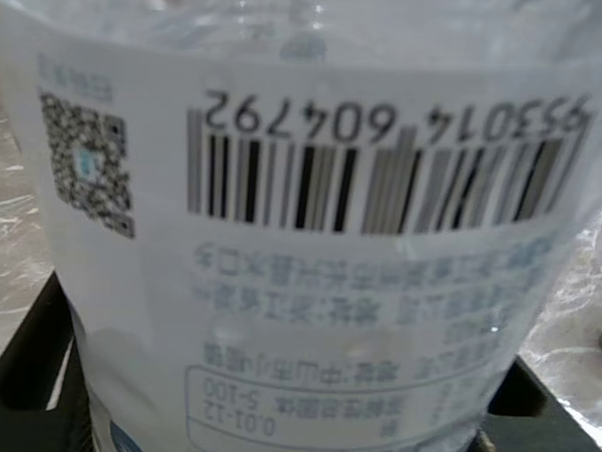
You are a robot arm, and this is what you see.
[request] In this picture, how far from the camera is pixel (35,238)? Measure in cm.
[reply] 31.4 centimetres
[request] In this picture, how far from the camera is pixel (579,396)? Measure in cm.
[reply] 26.4 centimetres
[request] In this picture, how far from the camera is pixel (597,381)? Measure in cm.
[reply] 27.2 centimetres
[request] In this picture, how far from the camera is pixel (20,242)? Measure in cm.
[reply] 31.1 centimetres
